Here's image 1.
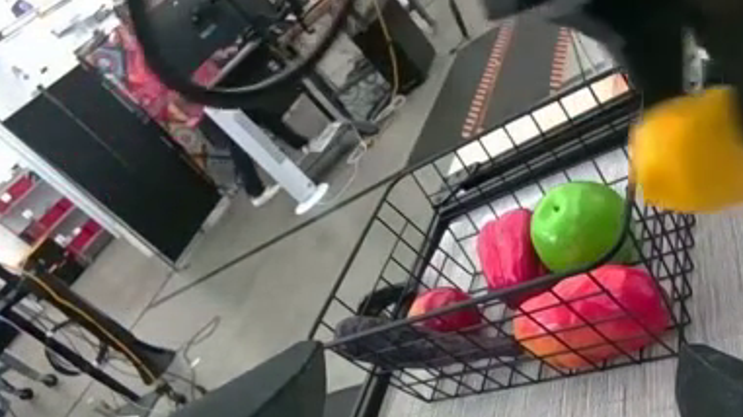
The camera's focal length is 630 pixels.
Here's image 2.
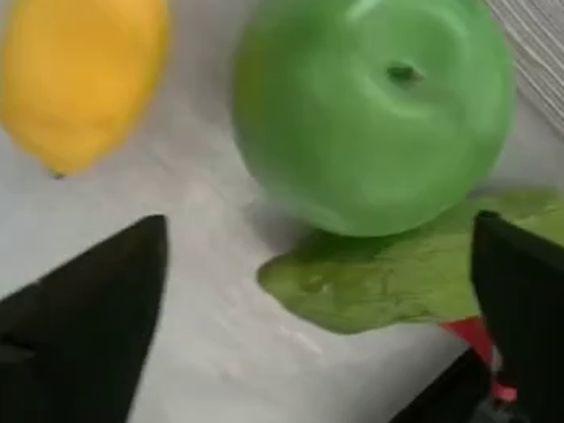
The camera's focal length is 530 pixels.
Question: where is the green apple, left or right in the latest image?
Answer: right

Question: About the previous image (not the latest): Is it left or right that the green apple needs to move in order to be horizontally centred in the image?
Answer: left

